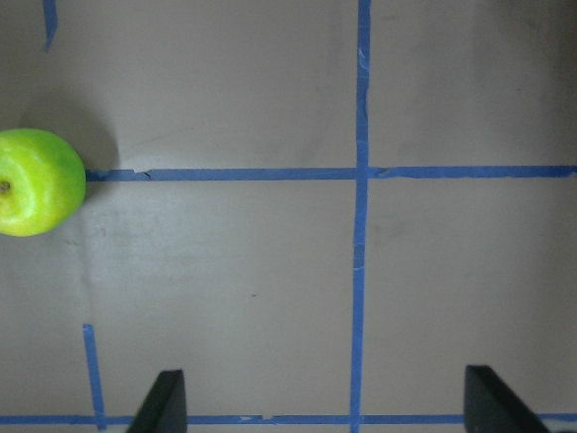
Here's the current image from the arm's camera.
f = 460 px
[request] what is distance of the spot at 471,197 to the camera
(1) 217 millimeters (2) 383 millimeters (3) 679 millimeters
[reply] (2) 383 millimeters
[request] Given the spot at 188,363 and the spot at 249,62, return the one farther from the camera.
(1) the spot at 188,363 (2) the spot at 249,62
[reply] (1) the spot at 188,363
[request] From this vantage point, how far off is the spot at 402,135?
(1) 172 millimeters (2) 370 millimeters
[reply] (2) 370 millimeters
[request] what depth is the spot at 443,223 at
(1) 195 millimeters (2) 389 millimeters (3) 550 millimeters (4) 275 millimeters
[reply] (2) 389 millimeters
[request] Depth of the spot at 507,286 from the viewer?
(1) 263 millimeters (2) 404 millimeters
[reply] (2) 404 millimeters
